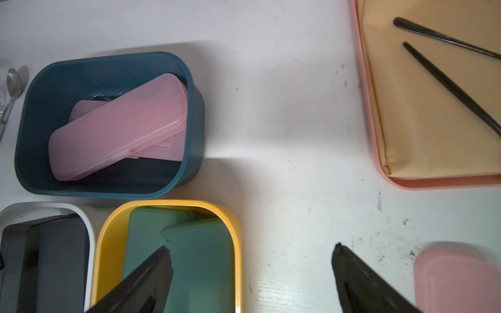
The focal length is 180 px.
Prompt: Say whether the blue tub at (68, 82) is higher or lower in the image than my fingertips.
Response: higher

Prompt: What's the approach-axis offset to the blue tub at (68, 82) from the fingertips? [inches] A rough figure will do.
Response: 8 inches

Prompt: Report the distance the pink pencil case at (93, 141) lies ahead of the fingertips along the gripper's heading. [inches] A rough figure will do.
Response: 6 inches

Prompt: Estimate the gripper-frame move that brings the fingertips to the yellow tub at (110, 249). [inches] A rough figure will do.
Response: left: 6 inches / down: 4 inches / forward: 3 inches

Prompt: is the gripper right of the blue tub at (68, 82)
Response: yes

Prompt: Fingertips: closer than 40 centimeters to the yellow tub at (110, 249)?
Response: yes

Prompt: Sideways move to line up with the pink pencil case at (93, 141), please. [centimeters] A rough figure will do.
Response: left: 22 centimeters

